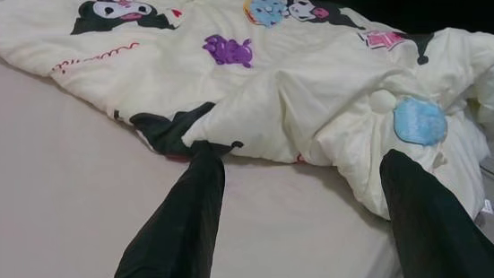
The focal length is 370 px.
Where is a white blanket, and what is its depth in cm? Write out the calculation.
Pixel: (170, 33)
Edge pixels: (5, 0), (484, 139)
Size in pixels = √((484 − 5)² + (139 − 0)²) = 499 px
Real size ≈ 94.7 cm
Depth = focal length × real size / size in pixels = 370 × 94.7 / 499 = 70.2 cm
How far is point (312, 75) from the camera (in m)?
0.49
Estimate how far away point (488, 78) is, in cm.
62.5
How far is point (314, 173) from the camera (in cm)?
55.7
